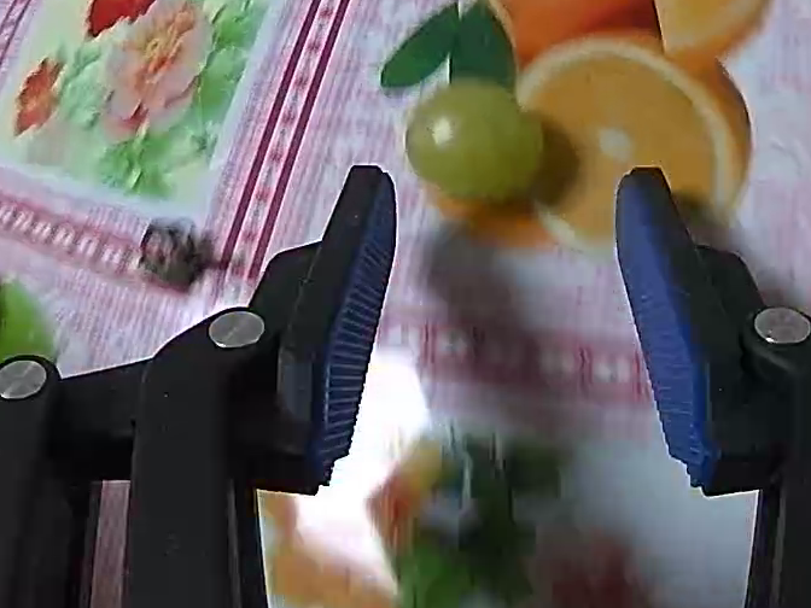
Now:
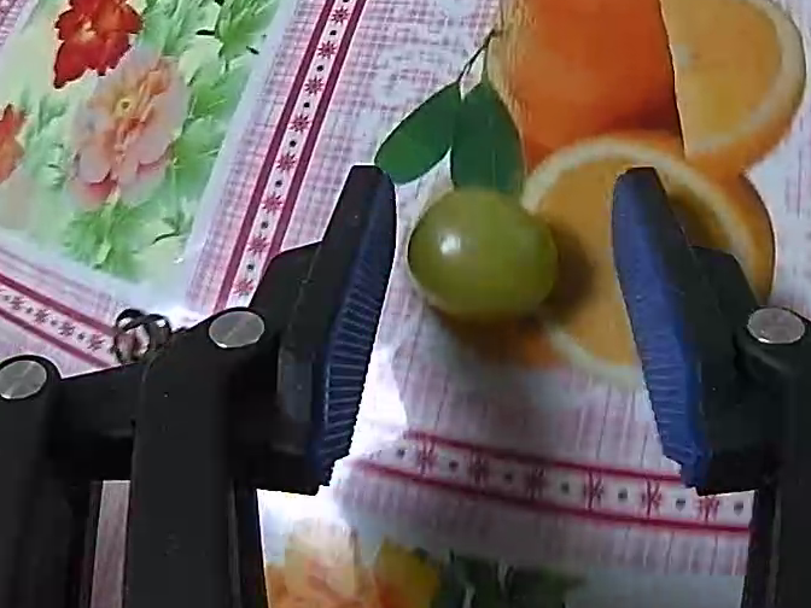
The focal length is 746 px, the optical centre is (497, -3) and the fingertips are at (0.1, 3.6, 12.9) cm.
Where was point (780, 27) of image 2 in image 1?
out of view
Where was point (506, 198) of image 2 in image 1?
[499, 91]
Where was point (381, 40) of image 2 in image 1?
out of view
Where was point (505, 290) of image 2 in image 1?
[497, 175]
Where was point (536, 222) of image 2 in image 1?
[527, 118]
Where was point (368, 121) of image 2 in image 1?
[375, 39]
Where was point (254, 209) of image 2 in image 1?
[272, 124]
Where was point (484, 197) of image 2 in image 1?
[478, 90]
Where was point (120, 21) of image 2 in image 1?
out of view
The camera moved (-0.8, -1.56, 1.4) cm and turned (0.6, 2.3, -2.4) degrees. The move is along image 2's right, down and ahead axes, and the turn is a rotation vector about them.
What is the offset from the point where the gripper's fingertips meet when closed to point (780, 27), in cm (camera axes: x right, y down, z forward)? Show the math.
Match in image 1: out of view, so can't triangulate
Estimated depth ≈ 14.4 cm
Right of the camera ≈ 5.7 cm
Down from the camera ≈ 0.6 cm
Offset = (right, down, depth) − fingertips = (5.7, 0.6, 14.4) − (0.1, 3.6, 12.9) = (5.6, -3.0, 1.5) cm
Between the fingers? no
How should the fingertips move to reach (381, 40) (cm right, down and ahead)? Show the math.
Match in image 1: out of view, so can't triangulate
Estimated depth ≈ 16.2 cm
Right of the camera = (x − centre x) × depth ÷ focal length = (381 − 497) × 16.2 ÷ 746 = -2.5 cm
Down from the camera = (y − centre y) × depth ÷ focal length = (40 − (-3)) × 16.2 ÷ 746 = 0.9 cm
Offset = (right, down, depth) − fingertips = (-2.5, 0.9, 16.2) − (0.1, 3.6, 12.9) = (-2.6, -2.7, 3.3) cm
Between the fingers? no
